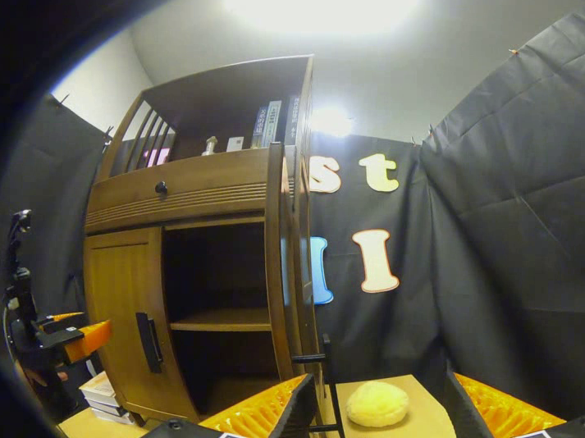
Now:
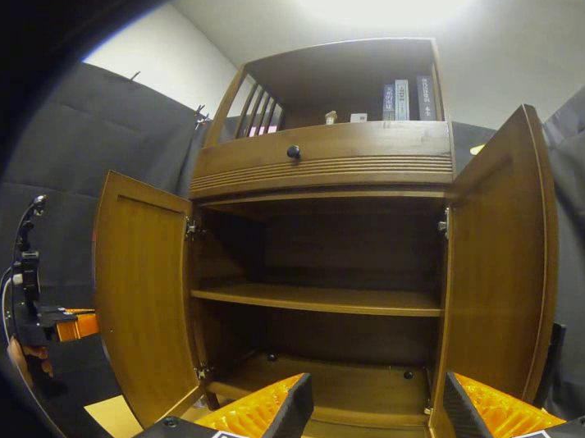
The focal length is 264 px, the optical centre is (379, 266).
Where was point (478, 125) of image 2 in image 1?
[373, 135]
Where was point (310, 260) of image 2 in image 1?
[197, 283]
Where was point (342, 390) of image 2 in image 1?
hidden
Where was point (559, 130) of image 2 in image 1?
[446, 134]
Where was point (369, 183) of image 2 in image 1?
[218, 213]
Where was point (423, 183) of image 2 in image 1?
[263, 208]
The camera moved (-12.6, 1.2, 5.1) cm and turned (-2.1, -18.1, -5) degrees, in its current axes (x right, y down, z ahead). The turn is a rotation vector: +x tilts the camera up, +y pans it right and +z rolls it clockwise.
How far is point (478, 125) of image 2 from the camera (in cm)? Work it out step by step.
Match in image 1: (373, 135)
Lens distortion: too large to triangulate
Depth by eye: about 121.5 cm
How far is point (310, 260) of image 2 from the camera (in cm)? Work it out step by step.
Match in image 1: (197, 283)
Lens distortion: too large to triangulate
Depth by eye: about 79.8 cm
